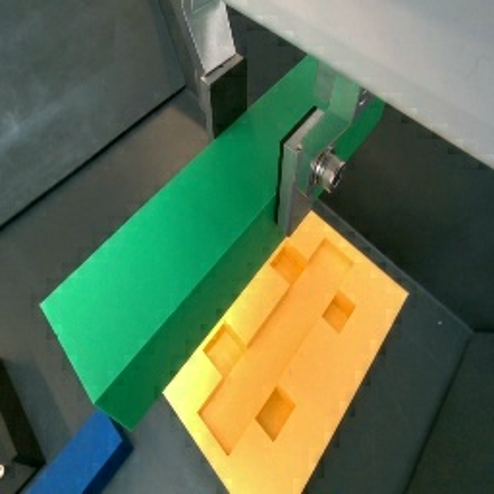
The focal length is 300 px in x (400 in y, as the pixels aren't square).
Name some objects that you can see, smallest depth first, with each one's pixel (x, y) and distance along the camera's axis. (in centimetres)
blue block: [93, 456], 27.3 cm
yellow block with slots: [263, 396], 28.6 cm

